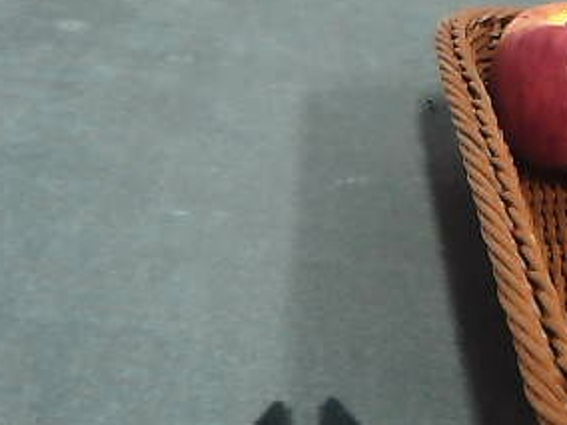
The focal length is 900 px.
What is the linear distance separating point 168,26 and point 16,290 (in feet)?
0.850

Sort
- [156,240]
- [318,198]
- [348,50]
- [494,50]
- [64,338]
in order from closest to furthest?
[64,338] < [156,240] < [318,198] < [494,50] < [348,50]

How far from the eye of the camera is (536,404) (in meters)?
0.214

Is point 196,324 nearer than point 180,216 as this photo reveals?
Yes

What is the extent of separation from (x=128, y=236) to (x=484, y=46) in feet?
0.607

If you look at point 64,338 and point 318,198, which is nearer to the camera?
point 64,338

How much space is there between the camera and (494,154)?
317mm

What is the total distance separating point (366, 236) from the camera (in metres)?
0.368

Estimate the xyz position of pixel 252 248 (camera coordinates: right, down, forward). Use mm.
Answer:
(-12, 14, 357)

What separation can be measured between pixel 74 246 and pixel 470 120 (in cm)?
15.7

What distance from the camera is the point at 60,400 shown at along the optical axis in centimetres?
28.2

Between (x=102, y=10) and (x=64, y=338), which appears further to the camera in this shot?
(x=102, y=10)

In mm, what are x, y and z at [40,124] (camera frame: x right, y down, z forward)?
(-114, -41, 429)

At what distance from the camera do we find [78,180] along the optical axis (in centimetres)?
39.0

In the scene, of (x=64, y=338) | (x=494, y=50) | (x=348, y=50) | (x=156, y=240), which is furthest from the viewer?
(x=348, y=50)

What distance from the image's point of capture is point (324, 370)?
300 millimetres

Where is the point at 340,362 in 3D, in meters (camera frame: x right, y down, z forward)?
(0.019, 0.050, 0.304)

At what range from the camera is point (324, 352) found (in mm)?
308

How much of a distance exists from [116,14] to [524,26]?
0.271 metres

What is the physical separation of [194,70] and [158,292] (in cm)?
19.6

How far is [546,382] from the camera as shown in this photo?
0.216 meters

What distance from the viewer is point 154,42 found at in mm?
523

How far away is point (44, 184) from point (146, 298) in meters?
0.089
